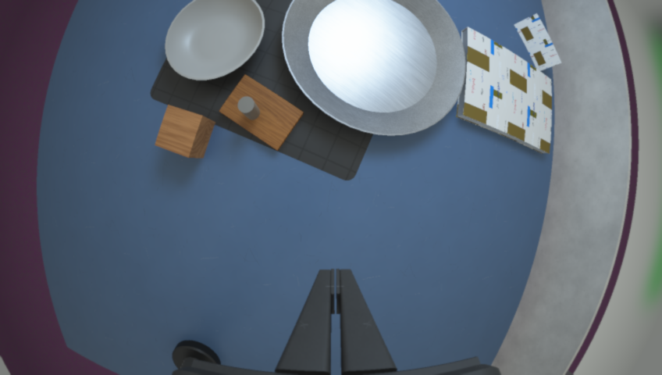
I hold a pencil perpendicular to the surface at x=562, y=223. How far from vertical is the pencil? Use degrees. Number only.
90
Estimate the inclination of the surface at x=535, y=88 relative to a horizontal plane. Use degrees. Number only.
0
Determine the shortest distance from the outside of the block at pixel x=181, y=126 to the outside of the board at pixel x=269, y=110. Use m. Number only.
0.015
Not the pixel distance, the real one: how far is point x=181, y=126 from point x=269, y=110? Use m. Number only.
0.115
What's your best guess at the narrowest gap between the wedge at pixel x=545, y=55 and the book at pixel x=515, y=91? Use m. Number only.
0.011
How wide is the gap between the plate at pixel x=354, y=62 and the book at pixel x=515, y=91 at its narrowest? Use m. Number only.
0.018
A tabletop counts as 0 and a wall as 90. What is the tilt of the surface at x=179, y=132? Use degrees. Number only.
0
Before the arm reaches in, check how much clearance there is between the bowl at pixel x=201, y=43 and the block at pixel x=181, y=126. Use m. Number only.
0.042
